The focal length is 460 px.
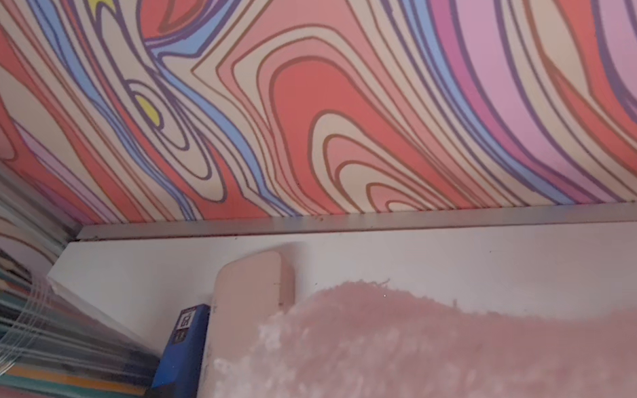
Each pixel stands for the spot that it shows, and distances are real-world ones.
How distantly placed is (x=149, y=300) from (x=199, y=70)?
9.21 inches

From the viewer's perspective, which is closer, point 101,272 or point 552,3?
point 552,3

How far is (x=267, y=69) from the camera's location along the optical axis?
41.8 cm

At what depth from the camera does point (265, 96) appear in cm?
43.9

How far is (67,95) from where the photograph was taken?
1.732ft

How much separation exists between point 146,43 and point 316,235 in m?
0.210

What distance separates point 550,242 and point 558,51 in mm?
142

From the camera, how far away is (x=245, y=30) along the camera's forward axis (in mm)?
400

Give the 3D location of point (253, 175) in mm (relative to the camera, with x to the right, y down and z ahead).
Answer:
(-63, -20, 518)

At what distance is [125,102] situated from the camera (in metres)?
0.505

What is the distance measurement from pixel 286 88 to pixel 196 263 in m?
0.218

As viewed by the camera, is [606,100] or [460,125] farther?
[460,125]

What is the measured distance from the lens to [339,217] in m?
0.506

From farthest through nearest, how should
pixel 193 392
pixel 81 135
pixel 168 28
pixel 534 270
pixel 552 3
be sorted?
pixel 81 135, pixel 168 28, pixel 193 392, pixel 534 270, pixel 552 3

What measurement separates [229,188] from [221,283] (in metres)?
0.128

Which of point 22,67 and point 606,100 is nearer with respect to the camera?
point 606,100

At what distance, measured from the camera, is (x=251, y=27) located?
395mm

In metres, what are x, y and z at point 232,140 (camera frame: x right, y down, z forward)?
(-0.078, -0.051, 0.492)

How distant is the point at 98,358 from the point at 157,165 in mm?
241

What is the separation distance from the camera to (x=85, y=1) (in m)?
0.438

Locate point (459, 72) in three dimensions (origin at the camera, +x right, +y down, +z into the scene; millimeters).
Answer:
(110, -91, 350)

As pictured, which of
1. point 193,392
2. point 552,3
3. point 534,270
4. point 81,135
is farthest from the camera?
point 81,135

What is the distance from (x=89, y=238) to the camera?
68.4cm
